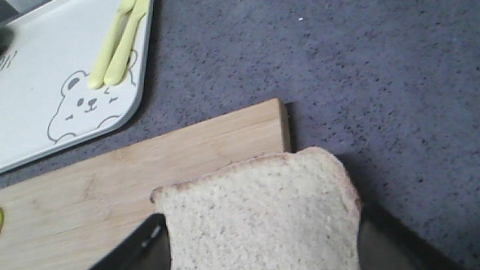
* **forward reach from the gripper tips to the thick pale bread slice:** 4.1 inches
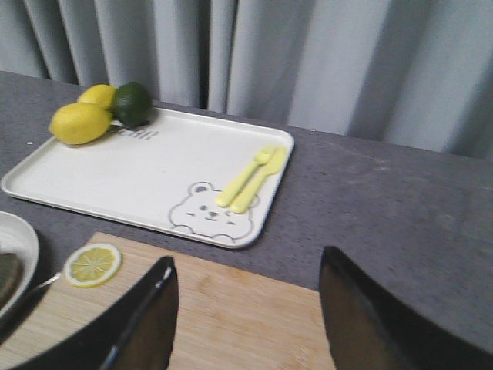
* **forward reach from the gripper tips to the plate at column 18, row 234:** 11.9 inches
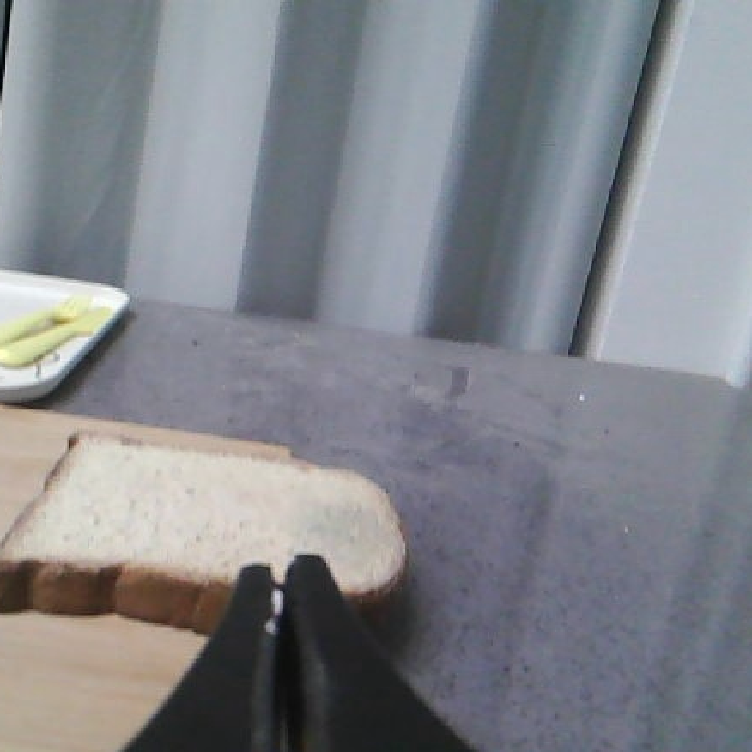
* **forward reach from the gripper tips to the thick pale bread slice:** 6.4 inches
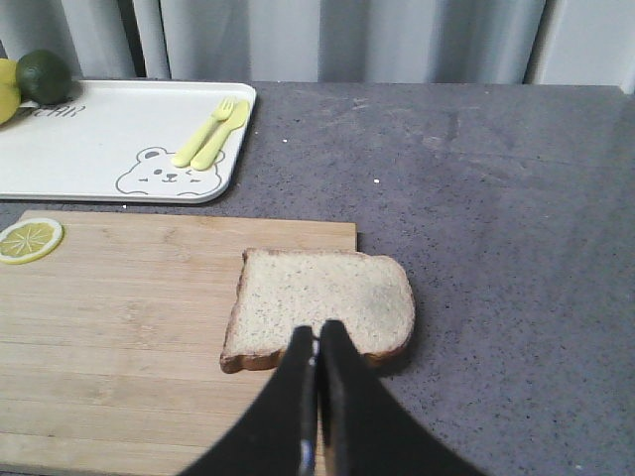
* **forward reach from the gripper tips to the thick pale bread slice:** 9.6 inches
